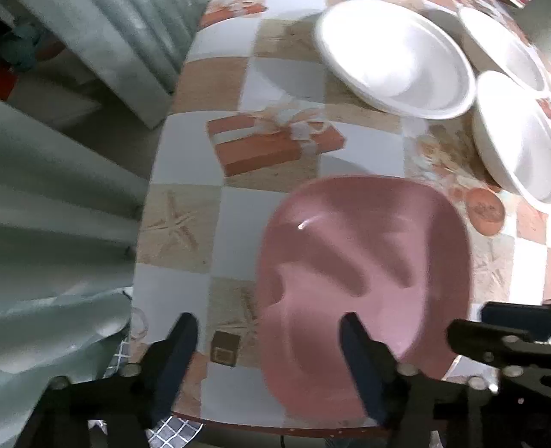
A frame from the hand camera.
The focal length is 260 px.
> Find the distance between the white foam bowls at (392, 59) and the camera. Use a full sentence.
The camera is separated from the white foam bowls at (392, 59) by 20 cm.
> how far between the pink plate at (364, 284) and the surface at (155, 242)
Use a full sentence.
A straight line from the pink plate at (364, 284) to the surface at (155, 242) would be 15 cm long.
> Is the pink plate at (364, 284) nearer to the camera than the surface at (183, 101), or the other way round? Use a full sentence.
For the surface at (183, 101) versus the pink plate at (364, 284), closer to the camera is the pink plate at (364, 284).
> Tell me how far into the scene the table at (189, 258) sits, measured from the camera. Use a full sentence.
From where the picture was taken, the table at (189, 258) is about 17 cm away.
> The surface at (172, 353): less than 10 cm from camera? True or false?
True
